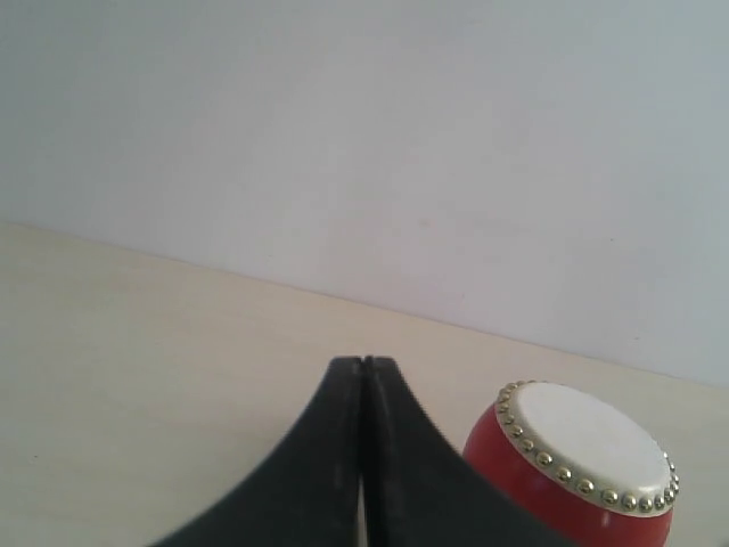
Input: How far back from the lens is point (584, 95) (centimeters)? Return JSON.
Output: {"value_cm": 62.9}
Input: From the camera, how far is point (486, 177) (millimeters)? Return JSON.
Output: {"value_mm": 660}
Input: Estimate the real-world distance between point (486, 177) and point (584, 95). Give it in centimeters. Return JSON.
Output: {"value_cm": 13.7}
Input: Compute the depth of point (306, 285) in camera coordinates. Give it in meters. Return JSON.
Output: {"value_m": 0.703}
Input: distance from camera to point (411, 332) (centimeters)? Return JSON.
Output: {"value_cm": 68.2}
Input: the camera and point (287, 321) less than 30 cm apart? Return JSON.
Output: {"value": false}
